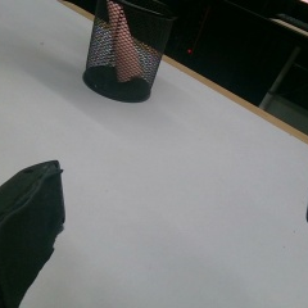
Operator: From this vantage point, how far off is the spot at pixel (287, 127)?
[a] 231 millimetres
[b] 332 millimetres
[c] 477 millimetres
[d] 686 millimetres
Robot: c
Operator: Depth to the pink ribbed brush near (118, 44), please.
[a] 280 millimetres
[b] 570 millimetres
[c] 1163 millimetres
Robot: a
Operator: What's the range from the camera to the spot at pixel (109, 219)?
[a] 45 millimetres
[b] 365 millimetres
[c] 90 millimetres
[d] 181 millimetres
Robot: d
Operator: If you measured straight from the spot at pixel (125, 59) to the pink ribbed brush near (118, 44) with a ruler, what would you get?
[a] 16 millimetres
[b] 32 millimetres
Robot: a
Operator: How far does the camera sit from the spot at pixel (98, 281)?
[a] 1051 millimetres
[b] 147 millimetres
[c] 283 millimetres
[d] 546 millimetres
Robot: b
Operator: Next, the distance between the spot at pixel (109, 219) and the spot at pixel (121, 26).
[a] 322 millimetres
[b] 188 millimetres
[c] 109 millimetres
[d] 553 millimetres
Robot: b
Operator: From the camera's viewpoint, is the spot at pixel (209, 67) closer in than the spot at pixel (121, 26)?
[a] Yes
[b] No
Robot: b
